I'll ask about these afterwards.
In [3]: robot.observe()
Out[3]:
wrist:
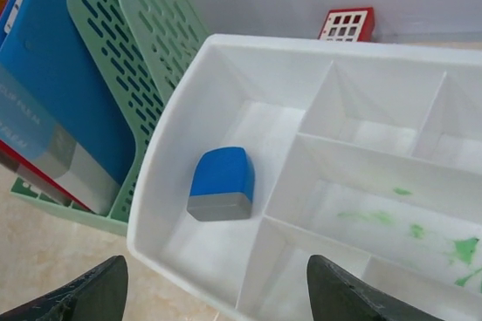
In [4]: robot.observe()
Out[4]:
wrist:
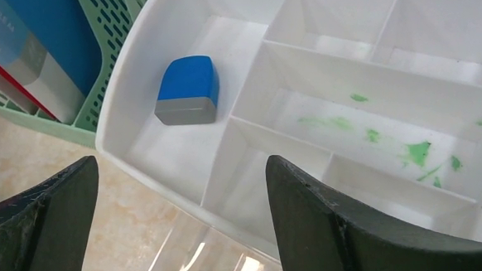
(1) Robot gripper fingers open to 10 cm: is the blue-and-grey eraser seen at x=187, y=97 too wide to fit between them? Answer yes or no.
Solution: No
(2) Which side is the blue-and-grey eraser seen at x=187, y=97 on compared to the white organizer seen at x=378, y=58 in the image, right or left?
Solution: left
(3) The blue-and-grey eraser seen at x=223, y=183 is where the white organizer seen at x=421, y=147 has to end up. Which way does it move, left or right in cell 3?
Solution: left
